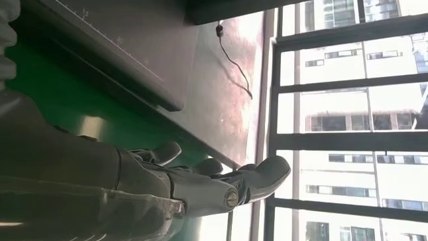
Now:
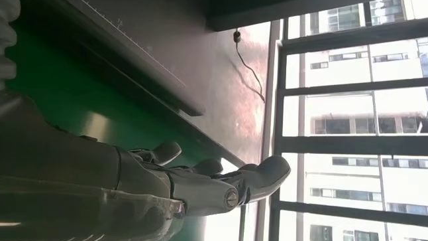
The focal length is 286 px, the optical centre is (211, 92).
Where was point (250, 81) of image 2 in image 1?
[235, 77]
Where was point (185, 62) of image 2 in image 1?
[161, 55]
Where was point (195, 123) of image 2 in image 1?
[176, 119]
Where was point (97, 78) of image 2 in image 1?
[69, 72]
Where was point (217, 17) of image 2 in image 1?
[197, 10]
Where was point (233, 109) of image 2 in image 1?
[218, 105]
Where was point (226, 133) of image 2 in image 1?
[210, 129]
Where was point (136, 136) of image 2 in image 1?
[113, 132]
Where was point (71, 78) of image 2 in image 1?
[41, 72]
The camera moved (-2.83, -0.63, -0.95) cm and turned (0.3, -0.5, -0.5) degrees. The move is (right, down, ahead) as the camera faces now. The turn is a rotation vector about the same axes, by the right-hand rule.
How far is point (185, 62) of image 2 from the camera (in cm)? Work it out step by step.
In image 1: (161, 55)
Lens distortion: small
Without the rotation = (161, 55) rotated by (-0.3, 0.5, 0.5) degrees = (164, 56)
Disparity in x = 164 - 185 = -21 px
Pixels from centre = 164 - 211 = -47 px
Depth = (focal length * move right - pixels from centre * move ahead) / disparity = (286 * (-2.83) - (-47) * (-0.95)) / (-21) = (-809.38 - 44.65) / (-21) = -854.03 / (-21) = 40.7 cm
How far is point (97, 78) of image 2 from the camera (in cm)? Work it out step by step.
In image 1: (69, 72)
Lens distortion: small
Without the rotation = (69, 72) rotated by (-0.3, 0.5, 0.5) degrees = (72, 72)
Disparity in x = 72 - 97 = -25 px
Pixels from centre = 72 - 211 = -139 px
Depth = (focal length * move right - pixels from centre * move ahead) / disparity = (286 * (-2.83) - (-139) * (-0.95)) / (-25) = (-809.38 - 132.05) / (-25) = -941.43 / (-25) = 37.7 cm
